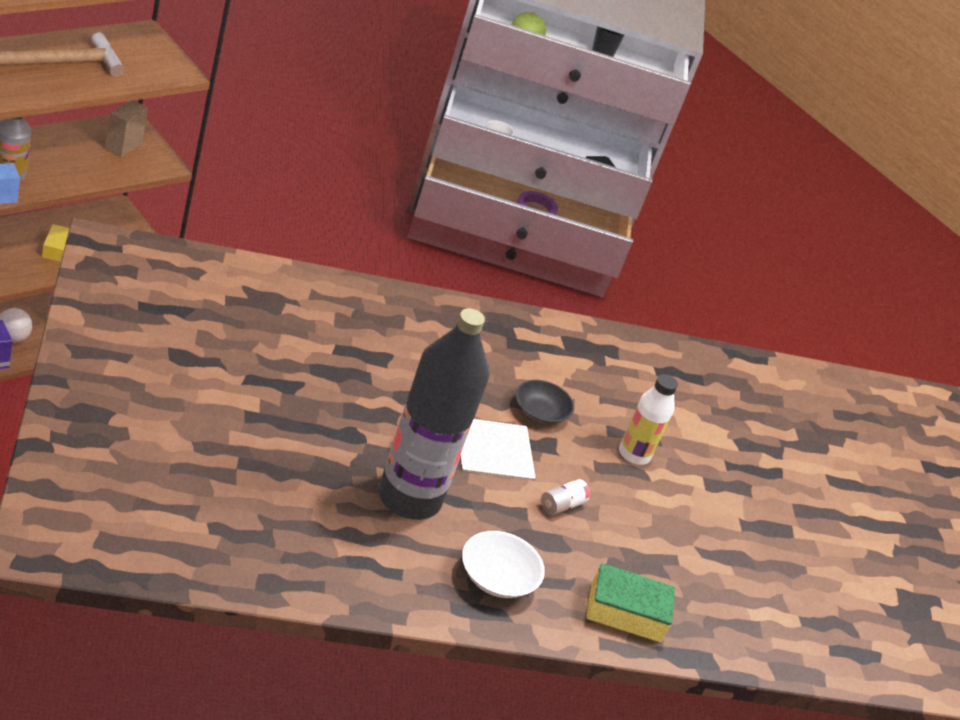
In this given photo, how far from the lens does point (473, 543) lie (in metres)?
2.10

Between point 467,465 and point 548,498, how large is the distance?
0.12 meters

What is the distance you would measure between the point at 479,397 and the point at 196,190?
2.16 m

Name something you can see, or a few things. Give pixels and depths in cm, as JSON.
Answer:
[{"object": "tile", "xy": [498, 450], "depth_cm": 228.3}, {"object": "bowl", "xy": [544, 401], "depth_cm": 239.1}]

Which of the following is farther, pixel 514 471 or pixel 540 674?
pixel 540 674

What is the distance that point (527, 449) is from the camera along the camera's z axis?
2301 mm

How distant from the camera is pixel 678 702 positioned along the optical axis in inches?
125.97

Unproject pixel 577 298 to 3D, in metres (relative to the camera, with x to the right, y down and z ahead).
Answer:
(0.243, -0.154, 4.120)

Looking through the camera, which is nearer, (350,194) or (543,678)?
(543,678)

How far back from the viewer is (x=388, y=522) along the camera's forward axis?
2127 millimetres

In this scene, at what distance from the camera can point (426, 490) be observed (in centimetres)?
211.1

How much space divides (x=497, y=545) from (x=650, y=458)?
332 millimetres

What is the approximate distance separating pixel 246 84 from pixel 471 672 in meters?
1.99

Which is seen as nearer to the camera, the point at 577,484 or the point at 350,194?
the point at 577,484

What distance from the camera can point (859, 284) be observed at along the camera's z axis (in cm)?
452.9

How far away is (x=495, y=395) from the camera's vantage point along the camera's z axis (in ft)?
7.80

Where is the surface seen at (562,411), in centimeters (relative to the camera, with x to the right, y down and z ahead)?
(11.9, 7.4, 237.9)

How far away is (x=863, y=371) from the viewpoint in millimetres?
2676
